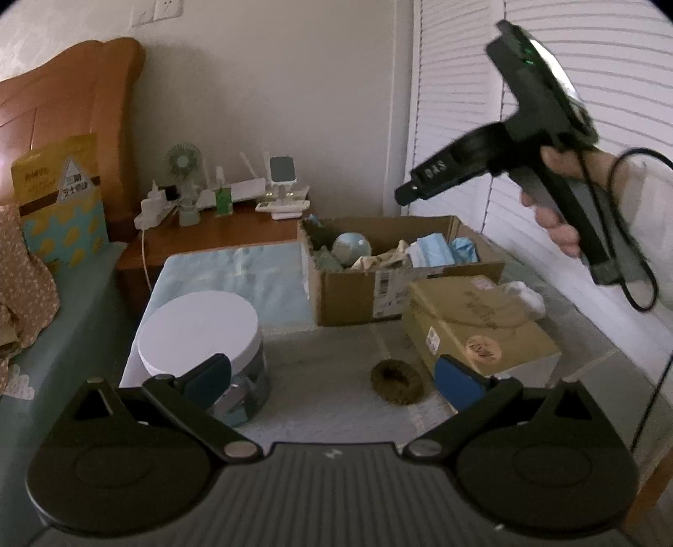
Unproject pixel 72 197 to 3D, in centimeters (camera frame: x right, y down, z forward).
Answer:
(-61.4, -20.0, 52.7)

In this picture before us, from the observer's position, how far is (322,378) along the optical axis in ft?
0.875

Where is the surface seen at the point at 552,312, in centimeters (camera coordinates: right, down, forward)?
(28.5, 3.8, 33.6)

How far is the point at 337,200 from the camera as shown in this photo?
103.6 centimetres

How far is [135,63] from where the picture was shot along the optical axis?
1.881ft

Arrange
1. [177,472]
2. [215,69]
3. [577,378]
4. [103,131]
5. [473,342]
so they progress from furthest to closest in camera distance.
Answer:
1. [215,69]
2. [103,131]
3. [577,378]
4. [473,342]
5. [177,472]

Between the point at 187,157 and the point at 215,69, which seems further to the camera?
the point at 215,69

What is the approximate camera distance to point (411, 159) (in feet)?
3.098

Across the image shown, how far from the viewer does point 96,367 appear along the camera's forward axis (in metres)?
0.459

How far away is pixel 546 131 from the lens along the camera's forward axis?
145mm

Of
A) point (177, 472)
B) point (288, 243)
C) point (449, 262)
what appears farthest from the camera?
point (288, 243)

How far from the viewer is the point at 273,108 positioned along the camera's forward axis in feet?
2.740

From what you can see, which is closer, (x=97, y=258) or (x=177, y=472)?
(x=177, y=472)

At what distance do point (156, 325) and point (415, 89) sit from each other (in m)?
0.958

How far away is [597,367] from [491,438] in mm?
334

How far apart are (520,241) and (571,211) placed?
356mm

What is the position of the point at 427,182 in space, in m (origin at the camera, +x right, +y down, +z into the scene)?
(0.064, -0.068, 0.200)

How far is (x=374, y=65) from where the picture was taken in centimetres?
81.6

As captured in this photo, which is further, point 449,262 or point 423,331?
point 449,262

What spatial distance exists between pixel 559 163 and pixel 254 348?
239 mm

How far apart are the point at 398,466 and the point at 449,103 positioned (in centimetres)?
83.7

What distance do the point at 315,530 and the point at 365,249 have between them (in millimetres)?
359

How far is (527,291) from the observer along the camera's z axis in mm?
314
